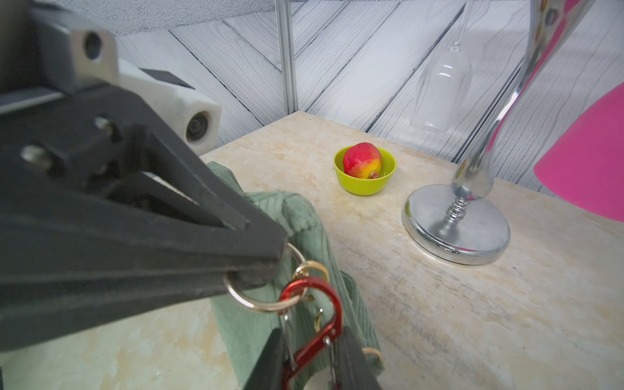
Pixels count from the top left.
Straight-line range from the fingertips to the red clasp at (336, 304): 2 cm.
